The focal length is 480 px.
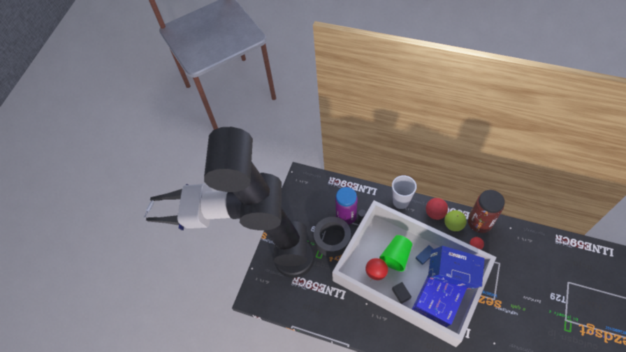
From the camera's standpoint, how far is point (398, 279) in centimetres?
139.4

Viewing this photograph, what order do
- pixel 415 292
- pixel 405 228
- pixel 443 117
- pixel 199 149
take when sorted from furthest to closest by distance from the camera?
1. pixel 199 149
2. pixel 443 117
3. pixel 405 228
4. pixel 415 292

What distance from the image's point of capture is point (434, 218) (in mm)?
1462

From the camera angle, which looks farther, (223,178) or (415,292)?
(415,292)

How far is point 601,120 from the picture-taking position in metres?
1.45

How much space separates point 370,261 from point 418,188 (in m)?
0.83

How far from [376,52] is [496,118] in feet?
1.52

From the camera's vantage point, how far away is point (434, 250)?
1.32 metres

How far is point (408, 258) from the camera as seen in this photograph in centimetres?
138.1

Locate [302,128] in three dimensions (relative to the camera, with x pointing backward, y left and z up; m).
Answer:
(-2.658, 0.060, 0.267)

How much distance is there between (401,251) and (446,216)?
19.7cm

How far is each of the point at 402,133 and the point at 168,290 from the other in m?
1.29

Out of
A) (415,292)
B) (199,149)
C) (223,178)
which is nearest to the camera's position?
(223,178)

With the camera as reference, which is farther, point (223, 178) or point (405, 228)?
point (405, 228)

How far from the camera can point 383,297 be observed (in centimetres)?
129.7

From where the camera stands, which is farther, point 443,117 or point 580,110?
point 443,117

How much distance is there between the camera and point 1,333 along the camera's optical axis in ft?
7.12

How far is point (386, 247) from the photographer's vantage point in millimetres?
1447

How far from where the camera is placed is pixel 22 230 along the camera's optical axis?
2437 mm

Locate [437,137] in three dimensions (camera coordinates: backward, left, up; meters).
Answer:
(-1.769, -0.462, 0.144)

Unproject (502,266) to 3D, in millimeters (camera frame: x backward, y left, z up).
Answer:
(-1397, -555, -265)

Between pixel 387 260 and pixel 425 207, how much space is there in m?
0.21

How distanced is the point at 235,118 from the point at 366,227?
4.864ft
